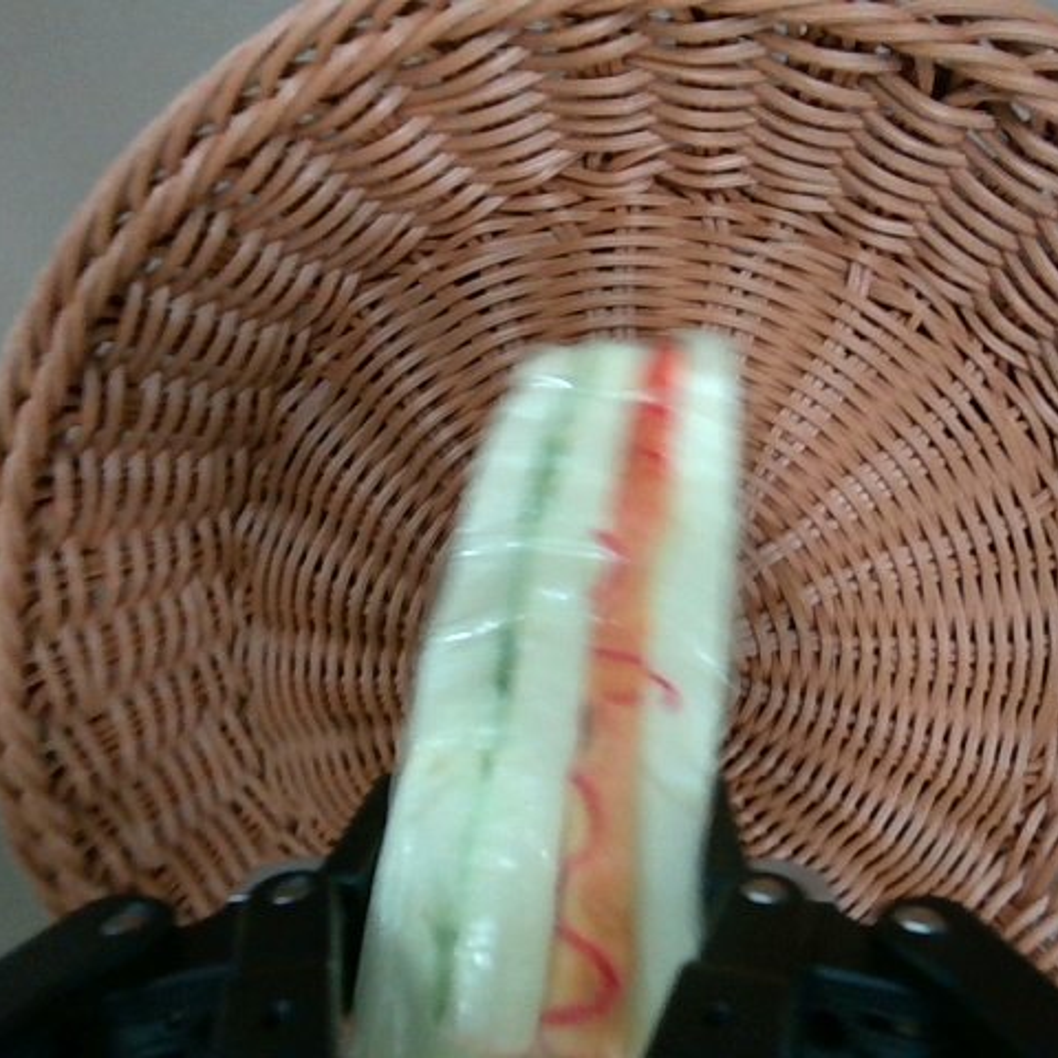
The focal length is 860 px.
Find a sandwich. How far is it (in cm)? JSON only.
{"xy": [569, 818], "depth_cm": 13.0}
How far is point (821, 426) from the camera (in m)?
0.210
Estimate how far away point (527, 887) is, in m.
0.125
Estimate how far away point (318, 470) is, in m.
0.218
